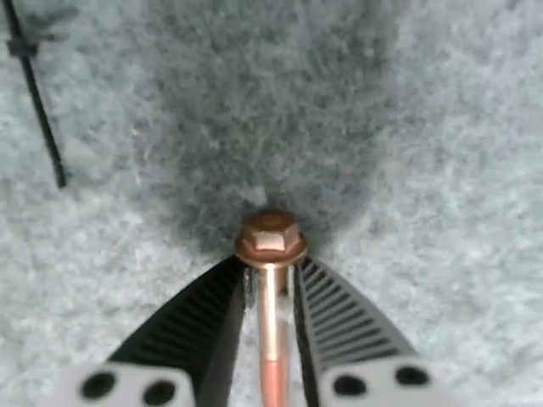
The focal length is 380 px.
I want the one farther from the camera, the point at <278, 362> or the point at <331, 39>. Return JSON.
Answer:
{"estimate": "point at <278, 362>"}
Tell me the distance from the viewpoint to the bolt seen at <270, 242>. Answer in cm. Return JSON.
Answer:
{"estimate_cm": 10.6}
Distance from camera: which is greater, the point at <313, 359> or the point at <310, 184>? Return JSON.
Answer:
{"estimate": "point at <310, 184>"}
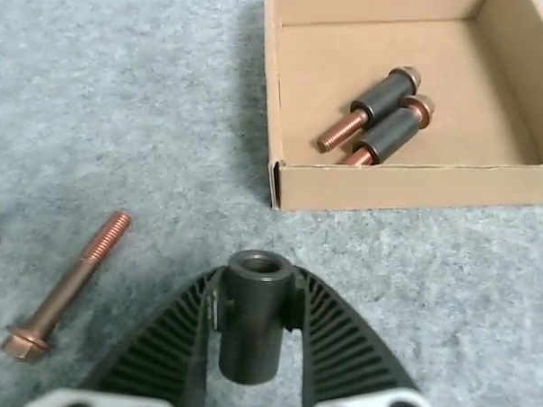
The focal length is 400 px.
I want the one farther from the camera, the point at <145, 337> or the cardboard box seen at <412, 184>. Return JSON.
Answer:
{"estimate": "cardboard box seen at <412, 184>"}
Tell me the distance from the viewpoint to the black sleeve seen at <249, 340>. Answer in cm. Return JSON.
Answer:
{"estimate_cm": 12.1}
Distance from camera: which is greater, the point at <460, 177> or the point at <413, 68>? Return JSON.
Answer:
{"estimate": "point at <413, 68>"}
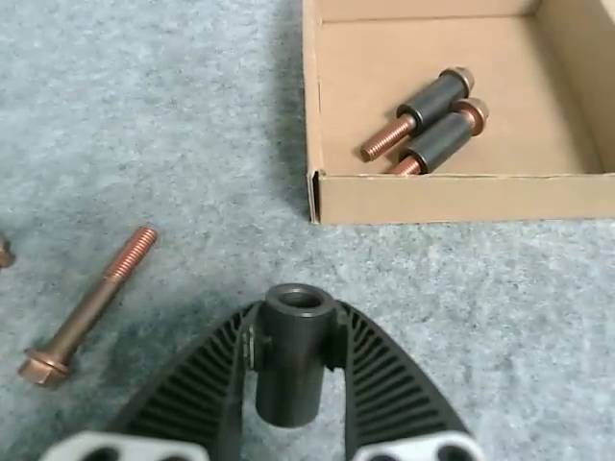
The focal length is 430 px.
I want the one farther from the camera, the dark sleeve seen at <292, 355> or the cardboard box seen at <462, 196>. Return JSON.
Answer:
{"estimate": "cardboard box"}
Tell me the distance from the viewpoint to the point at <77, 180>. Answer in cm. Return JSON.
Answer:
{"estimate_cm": 21.2}
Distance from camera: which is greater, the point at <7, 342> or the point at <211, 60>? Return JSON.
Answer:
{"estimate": "point at <211, 60>"}
